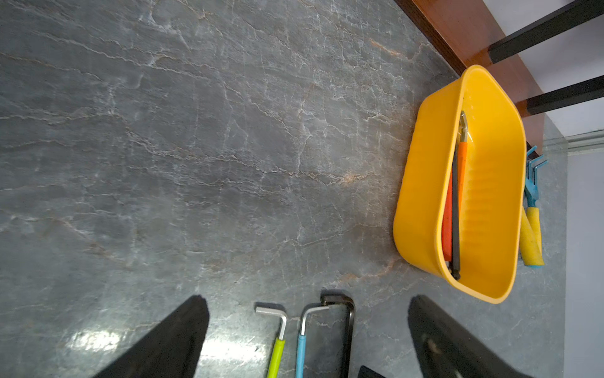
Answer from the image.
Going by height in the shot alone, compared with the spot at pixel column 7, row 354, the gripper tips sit higher.
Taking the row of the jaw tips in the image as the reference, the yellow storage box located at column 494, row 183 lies above it.
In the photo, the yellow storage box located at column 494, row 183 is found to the right of the gripper.
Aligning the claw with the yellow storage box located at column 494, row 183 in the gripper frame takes 0.271 m right and 0.045 m down.
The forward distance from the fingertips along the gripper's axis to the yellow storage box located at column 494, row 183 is 0.209 m.
